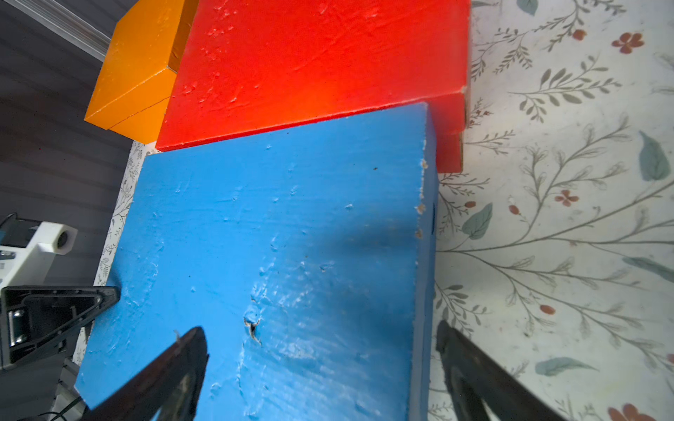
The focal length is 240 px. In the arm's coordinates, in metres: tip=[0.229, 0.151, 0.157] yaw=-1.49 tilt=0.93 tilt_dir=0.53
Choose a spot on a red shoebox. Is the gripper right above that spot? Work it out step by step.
Red shoebox: at (282, 65)
Going straight down, the gripper lands at: (357, 331)
Error right in the image ≈ -0.060 m
Error up in the image ≈ 0.193 m
Image right, in the arm's axes = (cos(yaw), sin(yaw)) = (cos(-1.49), sin(-1.49)) = (0.081, -0.997)
Image up, in the arm's axes = (-sin(yaw), cos(yaw)) = (0.997, 0.081)
Move = error right * image right + error up * image up = -0.060 * (0.081, -0.997) + 0.193 * (0.997, 0.081) = (0.188, 0.075) m
New position = tip + move = (0.229, 0.151) + (0.188, 0.075) = (0.417, 0.226) m
Distance to move = sqrt(0.188^2 + 0.075^2) = 0.202 m
Lined up (within 0.02 m)? 0.202 >= 0.02, so no
